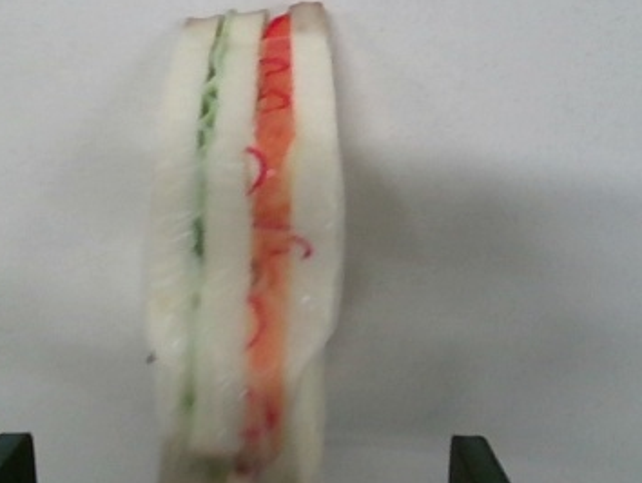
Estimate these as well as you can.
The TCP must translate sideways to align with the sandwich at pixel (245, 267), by 2 millimetres to the left.
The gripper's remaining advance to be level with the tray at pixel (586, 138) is 85 millimetres.
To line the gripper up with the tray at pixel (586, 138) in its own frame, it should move 109 millimetres to the right and 67 millimetres up.
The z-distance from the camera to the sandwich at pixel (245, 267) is 180 millimetres.
